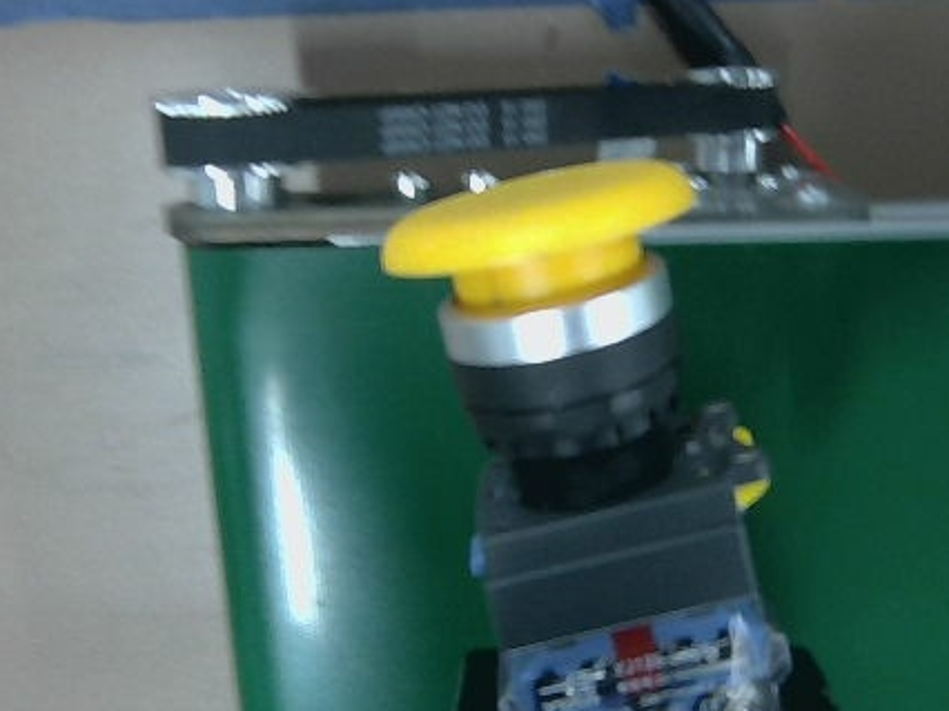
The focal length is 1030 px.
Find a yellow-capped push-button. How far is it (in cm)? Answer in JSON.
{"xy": [544, 237], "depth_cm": 13.2}
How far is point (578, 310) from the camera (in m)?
0.135
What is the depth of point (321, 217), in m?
0.192
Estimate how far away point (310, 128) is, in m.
0.192
